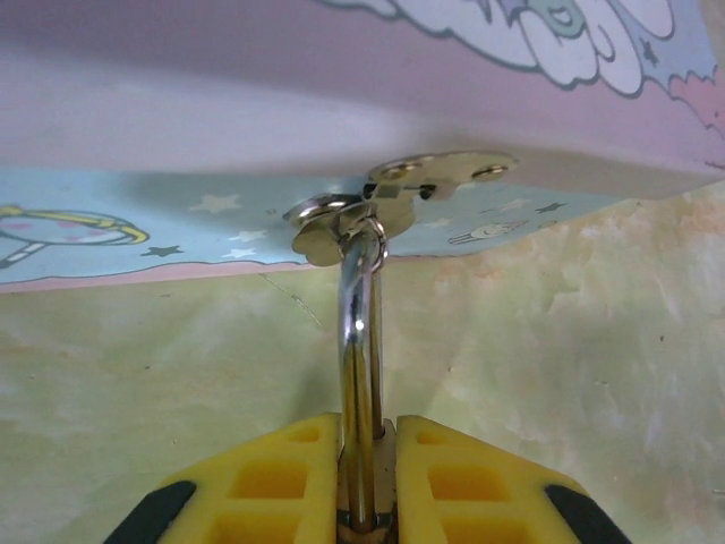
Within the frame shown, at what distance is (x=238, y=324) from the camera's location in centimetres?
10.1

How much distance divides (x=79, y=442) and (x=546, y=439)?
0.449ft

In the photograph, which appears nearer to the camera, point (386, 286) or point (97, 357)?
point (97, 357)

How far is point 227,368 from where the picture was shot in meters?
0.098

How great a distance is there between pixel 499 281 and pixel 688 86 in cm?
8.5

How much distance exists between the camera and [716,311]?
26.2 centimetres

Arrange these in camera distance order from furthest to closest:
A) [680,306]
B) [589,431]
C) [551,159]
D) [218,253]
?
[680,306]
[589,431]
[218,253]
[551,159]

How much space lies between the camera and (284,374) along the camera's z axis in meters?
0.105

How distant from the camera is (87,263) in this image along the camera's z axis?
71 mm

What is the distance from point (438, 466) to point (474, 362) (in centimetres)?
7.4

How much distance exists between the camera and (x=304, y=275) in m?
0.114

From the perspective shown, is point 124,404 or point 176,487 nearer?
point 176,487

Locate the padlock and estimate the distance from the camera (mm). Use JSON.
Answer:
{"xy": [360, 375], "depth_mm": 68}

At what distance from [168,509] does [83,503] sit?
0.034 metres

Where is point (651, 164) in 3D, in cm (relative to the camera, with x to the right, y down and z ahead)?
(4.5, -1.7, 6.8)

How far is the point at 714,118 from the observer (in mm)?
86

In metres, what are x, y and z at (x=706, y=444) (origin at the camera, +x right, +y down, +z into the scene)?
(0.167, 0.084, 0.215)

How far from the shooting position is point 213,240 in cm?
7.1
